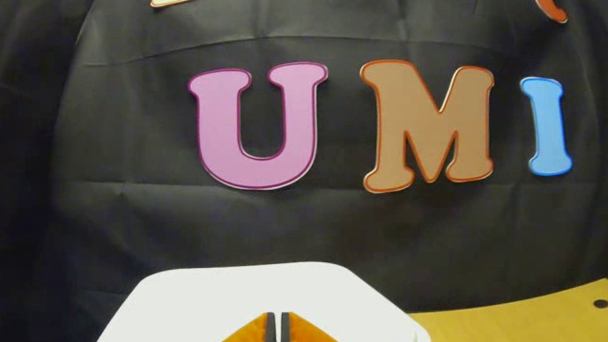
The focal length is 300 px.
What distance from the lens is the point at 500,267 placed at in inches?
23.35

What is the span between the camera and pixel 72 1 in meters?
0.529

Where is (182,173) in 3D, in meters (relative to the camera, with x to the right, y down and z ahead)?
(-0.280, 0.007, 0.635)

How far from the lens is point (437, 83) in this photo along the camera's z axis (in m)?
0.576

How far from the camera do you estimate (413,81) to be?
1.832 ft

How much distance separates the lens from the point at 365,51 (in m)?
0.590

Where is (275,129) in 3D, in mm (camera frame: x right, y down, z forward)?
(-60, -102, 621)

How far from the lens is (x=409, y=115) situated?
0.575 m

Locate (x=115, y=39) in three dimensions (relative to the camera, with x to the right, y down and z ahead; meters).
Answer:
(-0.531, -0.434, 0.631)

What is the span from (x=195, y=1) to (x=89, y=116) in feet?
1.487

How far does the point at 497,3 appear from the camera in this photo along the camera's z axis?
0.528 metres

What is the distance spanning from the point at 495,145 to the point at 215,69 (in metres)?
0.685

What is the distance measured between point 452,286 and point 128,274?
0.838 m

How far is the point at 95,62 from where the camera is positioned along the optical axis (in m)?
0.625

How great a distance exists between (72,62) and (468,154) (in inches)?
43.80

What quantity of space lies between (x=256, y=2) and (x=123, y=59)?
1.292ft

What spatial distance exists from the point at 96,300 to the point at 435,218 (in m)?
0.940

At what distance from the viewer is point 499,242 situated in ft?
1.936
